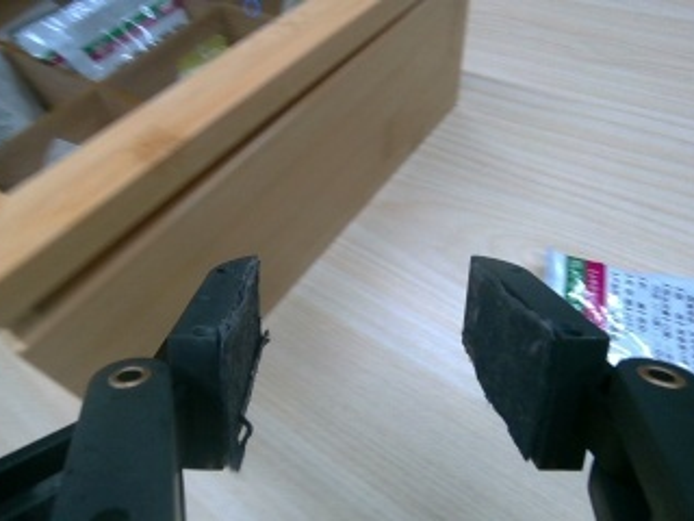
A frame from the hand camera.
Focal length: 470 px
depth at the loose tea packet at column 686, row 326 (cm): 17.4
more distant: the spot at column 415, row 181 or the spot at column 478, row 439: spot at column 415, row 181
the box at column 222, row 185 to the loose tea packet at column 686, row 326 straight line (cm): 16.9
